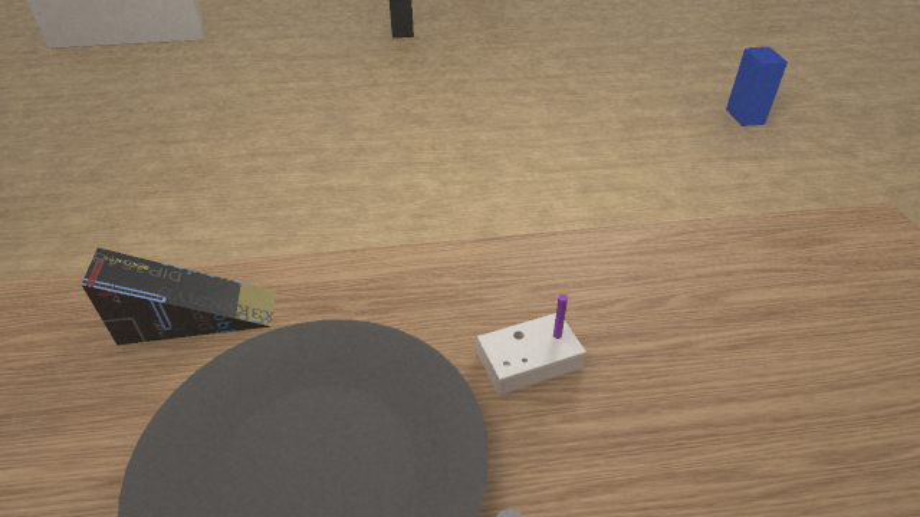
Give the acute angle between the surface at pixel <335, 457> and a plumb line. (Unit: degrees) 90
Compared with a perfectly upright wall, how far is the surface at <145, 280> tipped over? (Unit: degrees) 61
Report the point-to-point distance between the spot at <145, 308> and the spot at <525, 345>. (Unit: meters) 0.29
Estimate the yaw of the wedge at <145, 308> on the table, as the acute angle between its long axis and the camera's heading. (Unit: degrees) 81
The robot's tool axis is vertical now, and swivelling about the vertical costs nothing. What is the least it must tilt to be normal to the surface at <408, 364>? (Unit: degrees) 26
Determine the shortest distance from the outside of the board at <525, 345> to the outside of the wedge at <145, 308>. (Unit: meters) 0.17
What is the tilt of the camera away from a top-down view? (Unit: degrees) 48
